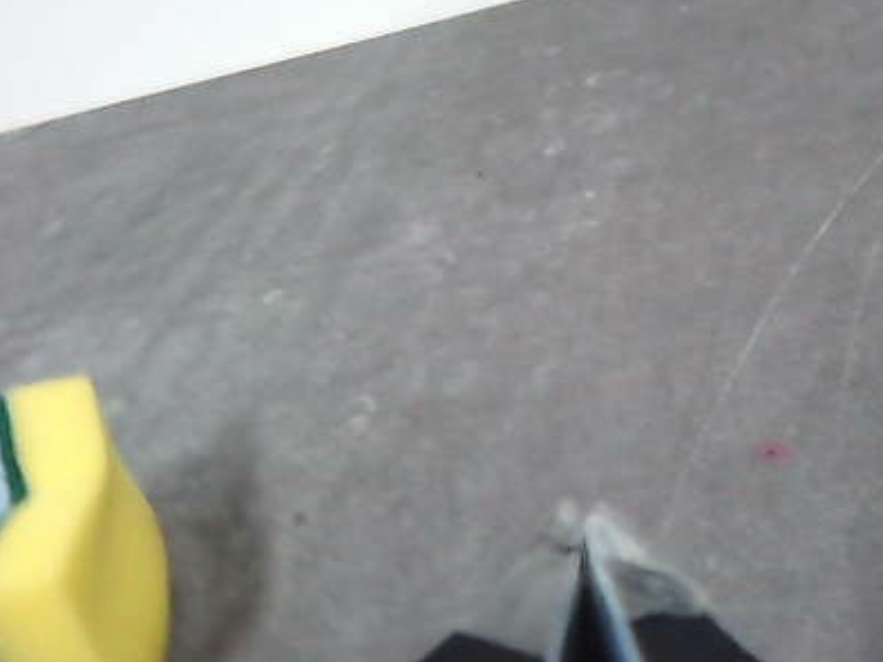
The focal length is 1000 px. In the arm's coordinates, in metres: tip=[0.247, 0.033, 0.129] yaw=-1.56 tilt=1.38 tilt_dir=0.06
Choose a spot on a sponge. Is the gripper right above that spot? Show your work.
Sponge: at (59, 602)
Spot straight below the gripper: below the image
Error right in the image ~ -0.152 m
Error up in the image ~ 0.082 m
Image right, in the arm's axes = (cos(yaw), sin(yaw)) = (cos(-1.56), sin(-1.56)) = (0.011, -1.000)
Image up, in the arm's axes = (-sin(yaw), cos(yaw)) = (1.000, 0.011)
Move = error right * image right + error up * image up = -0.152 * (0.011, -1.000) + 0.082 * (1.000, 0.011) = (0.080, 0.153) m
Target = tip + move = (0.247, 0.033) + (0.080, 0.153) = (0.327, 0.186) m
Distance to move = sqrt(0.080**2 + 0.153**2) = 0.173 m
Lined up (within 0.02 m)? 0.173 >= 0.02, so no
